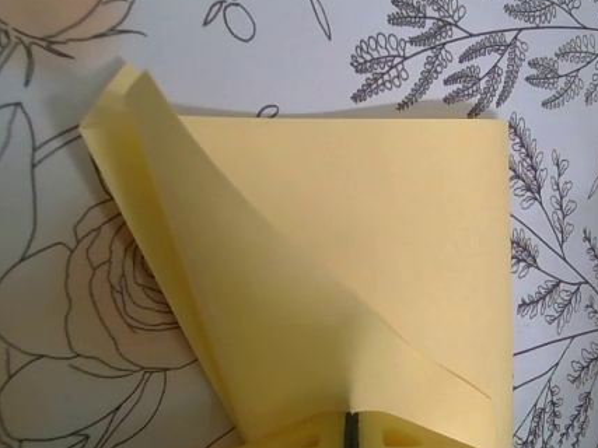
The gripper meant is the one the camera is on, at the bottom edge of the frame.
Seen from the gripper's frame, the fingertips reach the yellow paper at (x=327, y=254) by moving 0.2 inches left, 1.2 inches up and 0.4 inches forward.
